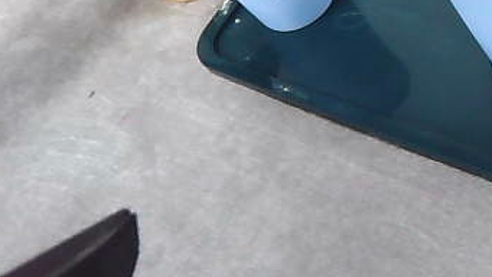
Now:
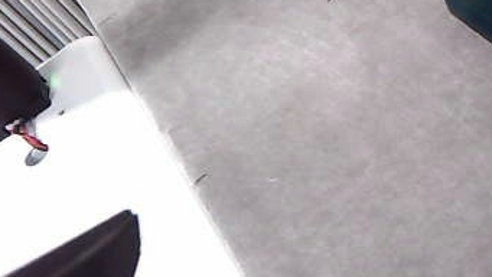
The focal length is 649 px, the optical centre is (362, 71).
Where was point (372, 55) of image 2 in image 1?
[146, 137]
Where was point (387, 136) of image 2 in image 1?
[177, 213]
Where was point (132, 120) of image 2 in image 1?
out of view
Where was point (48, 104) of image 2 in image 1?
out of view
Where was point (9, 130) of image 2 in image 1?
out of view
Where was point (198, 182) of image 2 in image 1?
out of view
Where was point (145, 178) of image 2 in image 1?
out of view
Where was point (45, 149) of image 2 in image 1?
out of view
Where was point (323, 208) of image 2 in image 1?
out of view
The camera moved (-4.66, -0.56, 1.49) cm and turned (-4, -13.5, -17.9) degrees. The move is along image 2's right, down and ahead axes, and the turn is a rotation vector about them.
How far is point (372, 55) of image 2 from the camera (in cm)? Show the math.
Same point in image 1: (146, 137)
Lens distortion: small
Without the rotation = (146, 137) rotated by (4, 13.5, 17.9) degrees = (302, 47)
Parallax in x = 302 - 372 = -70 px
Pixels from centre = 302 - 362 = -60 px
Depth = (focal length * move right - pixels from centre * move ahead) / parallax = (649 * (-4.66) - (-60) * 1.49) / (-70) = (-3024.34 - (-89.4)) / (-70) = -2934.94 / (-70) = 41.9 cm
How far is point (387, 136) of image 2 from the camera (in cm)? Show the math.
Same point in image 1: (177, 213)
Lens distortion: small
Without the rotation = (177, 213) rotated by (4, 13.5, 17.9) degrees = (308, 125)
Parallax in x = 308 - 387 = -79 px
Pixels from centre = 308 - 362 = -54 px
Depth = (focal length * move right - pixels from centre * move ahead) / parallax = (649 * (-4.66) - (-54) * 1.49) / (-79) = (-3024.34 - (-80.46)) / (-79) = -2943.88 / (-79) = 37.3 cm
